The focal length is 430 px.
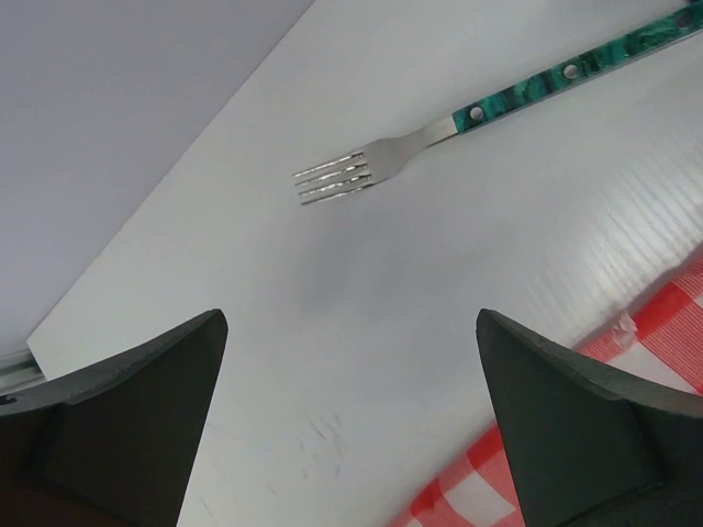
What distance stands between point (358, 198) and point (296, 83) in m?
0.082

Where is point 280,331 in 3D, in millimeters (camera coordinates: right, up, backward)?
(-43, -35, -305)

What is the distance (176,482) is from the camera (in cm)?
11.3

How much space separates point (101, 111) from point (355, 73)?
0.144m

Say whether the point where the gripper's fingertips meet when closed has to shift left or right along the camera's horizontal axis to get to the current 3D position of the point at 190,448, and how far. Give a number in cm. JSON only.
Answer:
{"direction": "left", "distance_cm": 4.1}

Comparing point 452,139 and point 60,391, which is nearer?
point 60,391

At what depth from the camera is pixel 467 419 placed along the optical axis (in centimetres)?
25.7

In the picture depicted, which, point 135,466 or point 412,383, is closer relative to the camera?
point 135,466

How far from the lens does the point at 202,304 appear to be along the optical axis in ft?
1.088

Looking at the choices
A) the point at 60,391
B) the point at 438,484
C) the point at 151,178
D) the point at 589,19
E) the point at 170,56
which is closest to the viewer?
the point at 60,391

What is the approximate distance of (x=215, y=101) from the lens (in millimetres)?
285

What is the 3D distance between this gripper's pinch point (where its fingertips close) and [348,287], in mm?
127

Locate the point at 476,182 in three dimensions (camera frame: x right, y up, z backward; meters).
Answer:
(0.073, 0.053, -0.231)

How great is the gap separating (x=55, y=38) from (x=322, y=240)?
0.165 m

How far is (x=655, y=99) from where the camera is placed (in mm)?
190

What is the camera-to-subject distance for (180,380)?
0.115m

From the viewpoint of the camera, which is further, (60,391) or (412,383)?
(412,383)

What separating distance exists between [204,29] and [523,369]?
233mm

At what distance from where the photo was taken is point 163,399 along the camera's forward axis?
0.104 metres

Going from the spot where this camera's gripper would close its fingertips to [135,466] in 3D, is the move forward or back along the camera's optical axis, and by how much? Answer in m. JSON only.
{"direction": "back", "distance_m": 0.057}

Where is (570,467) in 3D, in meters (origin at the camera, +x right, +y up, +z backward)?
(0.046, -0.037, -0.085)

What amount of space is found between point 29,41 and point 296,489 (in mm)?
312

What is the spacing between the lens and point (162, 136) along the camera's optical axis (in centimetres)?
28.6

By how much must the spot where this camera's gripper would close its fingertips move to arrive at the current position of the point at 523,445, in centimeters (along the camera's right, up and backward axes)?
(4.8, -2.5, 4.1)

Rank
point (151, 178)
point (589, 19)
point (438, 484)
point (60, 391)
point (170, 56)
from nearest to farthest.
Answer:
point (60, 391) → point (589, 19) → point (170, 56) → point (438, 484) → point (151, 178)

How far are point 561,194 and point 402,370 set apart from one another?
0.136 m

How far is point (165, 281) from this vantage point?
1.129 ft
